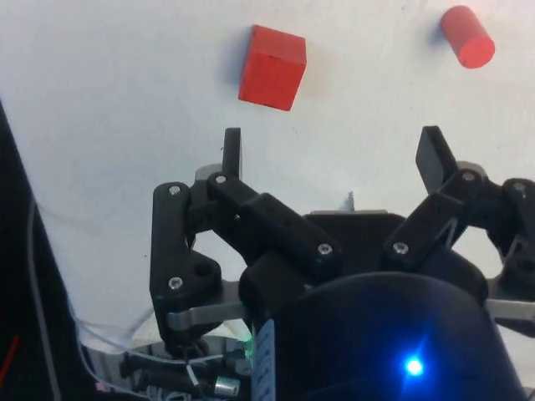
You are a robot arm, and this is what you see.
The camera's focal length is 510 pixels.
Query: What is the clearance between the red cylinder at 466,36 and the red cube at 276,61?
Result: 11.8 cm.
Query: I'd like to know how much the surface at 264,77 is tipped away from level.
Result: 2 degrees.
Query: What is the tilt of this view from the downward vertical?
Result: 42 degrees.
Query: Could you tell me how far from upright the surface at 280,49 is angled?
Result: 1 degree.
